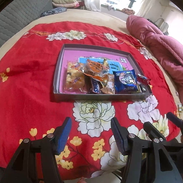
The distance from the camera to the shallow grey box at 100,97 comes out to 21.0 centimeters.
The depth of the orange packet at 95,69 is 21.0 centimeters.
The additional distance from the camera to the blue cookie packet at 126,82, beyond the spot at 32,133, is 8.6 centimeters.
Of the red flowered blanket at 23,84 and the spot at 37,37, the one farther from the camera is the spot at 37,37.
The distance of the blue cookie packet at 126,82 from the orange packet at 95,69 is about 9.2 centimeters.
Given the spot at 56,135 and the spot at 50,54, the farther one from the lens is the spot at 50,54.
